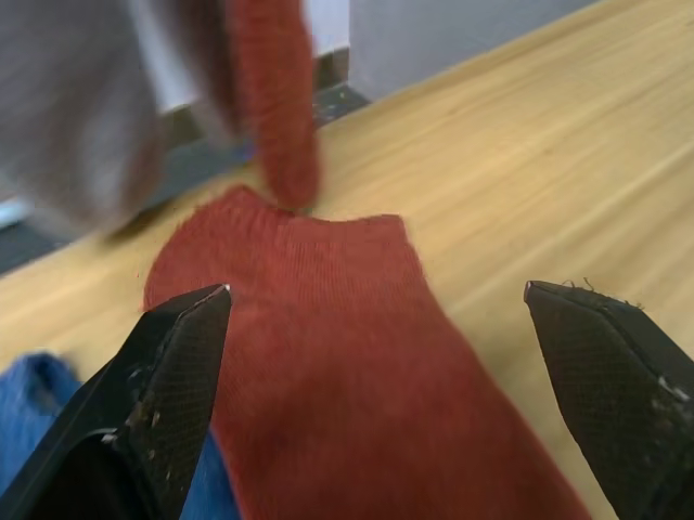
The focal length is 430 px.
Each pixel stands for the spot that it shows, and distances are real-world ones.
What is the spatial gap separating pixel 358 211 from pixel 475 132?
66 millimetres

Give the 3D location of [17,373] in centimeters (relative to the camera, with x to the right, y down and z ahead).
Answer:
(-9.6, 3.4, 12.5)

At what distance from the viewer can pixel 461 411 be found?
0.124m

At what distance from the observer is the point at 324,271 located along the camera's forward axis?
0.149 m

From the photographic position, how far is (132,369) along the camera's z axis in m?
0.064

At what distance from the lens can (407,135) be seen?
0.181m

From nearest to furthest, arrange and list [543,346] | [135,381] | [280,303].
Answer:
[135,381] → [543,346] → [280,303]

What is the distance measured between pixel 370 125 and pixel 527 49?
3.86 inches

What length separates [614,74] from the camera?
0.203 metres

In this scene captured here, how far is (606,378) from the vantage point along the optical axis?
0.072 meters

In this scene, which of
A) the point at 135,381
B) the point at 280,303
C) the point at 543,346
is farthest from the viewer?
the point at 280,303

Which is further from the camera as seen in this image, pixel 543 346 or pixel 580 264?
pixel 580 264

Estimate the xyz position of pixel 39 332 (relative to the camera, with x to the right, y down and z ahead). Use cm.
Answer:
(-10.2, 2.5, 14.2)

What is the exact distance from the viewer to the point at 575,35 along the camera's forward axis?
0.714ft

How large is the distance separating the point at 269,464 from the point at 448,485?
4.8 centimetres

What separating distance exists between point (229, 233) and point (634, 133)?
0.583 ft

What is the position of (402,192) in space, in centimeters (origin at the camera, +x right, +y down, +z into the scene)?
(2.3, -2.6, 16.5)

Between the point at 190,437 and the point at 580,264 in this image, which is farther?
the point at 580,264

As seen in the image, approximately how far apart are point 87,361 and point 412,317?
0.352 ft

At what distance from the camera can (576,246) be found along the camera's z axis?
0.154 metres

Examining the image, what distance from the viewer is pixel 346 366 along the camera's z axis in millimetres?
130

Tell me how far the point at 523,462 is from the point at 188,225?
0.442ft
